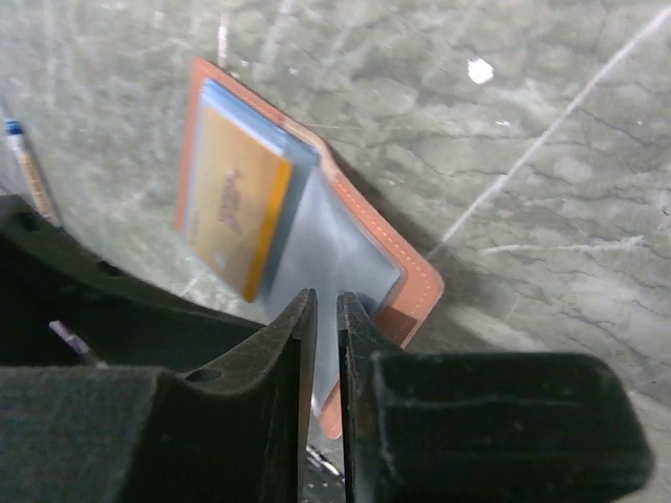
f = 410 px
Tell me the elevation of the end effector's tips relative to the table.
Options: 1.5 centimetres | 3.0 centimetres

3.0 centimetres

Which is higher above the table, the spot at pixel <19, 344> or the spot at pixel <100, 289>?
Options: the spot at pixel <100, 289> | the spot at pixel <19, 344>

the spot at pixel <19, 344>

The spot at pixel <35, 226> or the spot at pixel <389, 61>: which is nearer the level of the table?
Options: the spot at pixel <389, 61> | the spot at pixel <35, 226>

the spot at pixel <389, 61>

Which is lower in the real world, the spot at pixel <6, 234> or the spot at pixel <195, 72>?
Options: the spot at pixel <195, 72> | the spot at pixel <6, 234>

the spot at pixel <195, 72>

